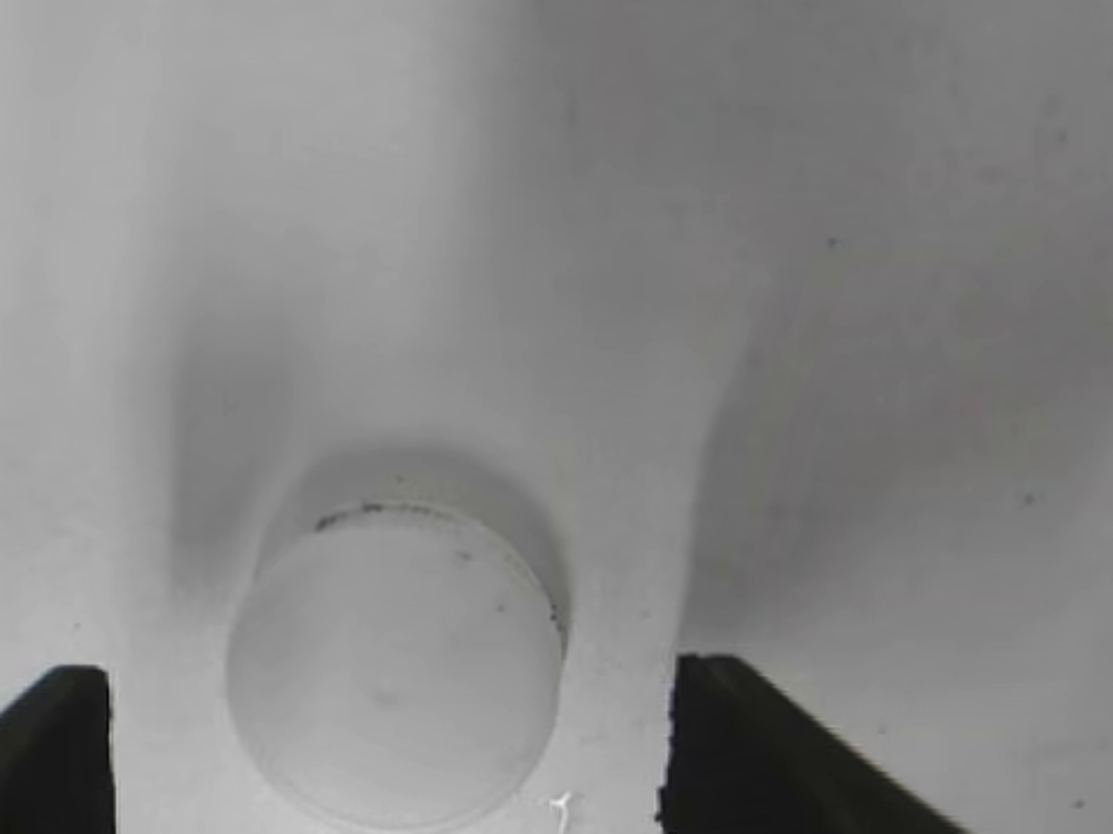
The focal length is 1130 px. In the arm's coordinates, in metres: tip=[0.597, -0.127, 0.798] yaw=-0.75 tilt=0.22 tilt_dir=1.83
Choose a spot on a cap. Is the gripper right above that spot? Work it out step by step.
Cap: at (395, 670)
Going straight down, the gripper lands at: (425, 651)
Offset right in the picture ≈ -0.004 m
Offset up in the picture ≈ -0.003 m
Picture right, in the arm's axes = (cos(yaw), sin(yaw)) = (cos(-0.75), sin(-0.75)) = (0.732, -0.682)
Picture up, in the arm's axes = (-sin(yaw), cos(yaw)) = (0.682, 0.732)
Move = offset right × picture right + offset up × picture up = -0.004 × (0.732, -0.682) + (-0.003) × (0.682, 0.732) = (-0.005, 0.001) m
New position = tip + move = (0.597, -0.127) + (-0.005, 0.001) = (0.592, -0.126) m
Distance to move = √((-0.005)² + 0.001²) = 0.005 m
Lined up (within 0.02 m)? 0.005 < 0.02, so yes
